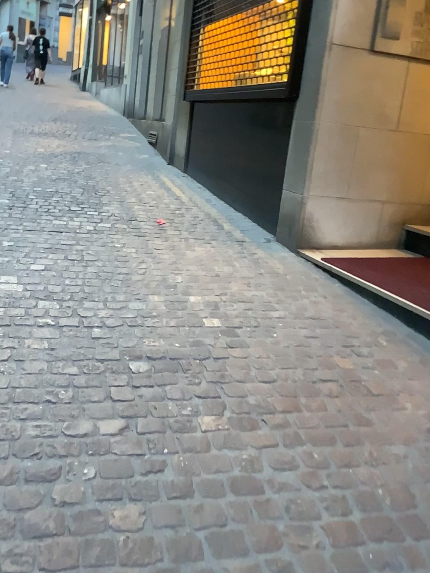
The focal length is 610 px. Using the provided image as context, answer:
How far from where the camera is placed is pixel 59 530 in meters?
1.58

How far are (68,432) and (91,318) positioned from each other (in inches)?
35.7

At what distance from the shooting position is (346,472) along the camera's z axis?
1971mm

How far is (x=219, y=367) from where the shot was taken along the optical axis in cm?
252

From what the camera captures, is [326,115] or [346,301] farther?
[326,115]

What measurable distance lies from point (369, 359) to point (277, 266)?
1.29 metres

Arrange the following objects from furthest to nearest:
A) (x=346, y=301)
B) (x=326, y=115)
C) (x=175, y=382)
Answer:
(x=326, y=115)
(x=346, y=301)
(x=175, y=382)

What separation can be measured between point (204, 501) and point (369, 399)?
92cm

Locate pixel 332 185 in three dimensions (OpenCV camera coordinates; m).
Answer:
(0.83, -0.71, 4.32)

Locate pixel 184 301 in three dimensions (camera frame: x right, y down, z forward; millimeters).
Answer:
(-158, 76, 3174)

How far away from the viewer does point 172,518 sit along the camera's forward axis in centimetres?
167

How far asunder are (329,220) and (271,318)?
5.04ft

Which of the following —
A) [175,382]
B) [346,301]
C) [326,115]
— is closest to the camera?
[175,382]

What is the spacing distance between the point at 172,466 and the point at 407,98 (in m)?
3.40

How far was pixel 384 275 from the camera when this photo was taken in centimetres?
371

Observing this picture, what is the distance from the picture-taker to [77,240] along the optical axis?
3.93 meters

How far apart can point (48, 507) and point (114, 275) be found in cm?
188

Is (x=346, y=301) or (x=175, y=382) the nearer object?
(x=175, y=382)

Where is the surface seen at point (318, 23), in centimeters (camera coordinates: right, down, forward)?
(71, -181, 414)

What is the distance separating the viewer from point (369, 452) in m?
2.09

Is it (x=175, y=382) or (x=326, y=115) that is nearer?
(x=175, y=382)

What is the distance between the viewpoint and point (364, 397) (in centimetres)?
242

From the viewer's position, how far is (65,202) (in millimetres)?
4831
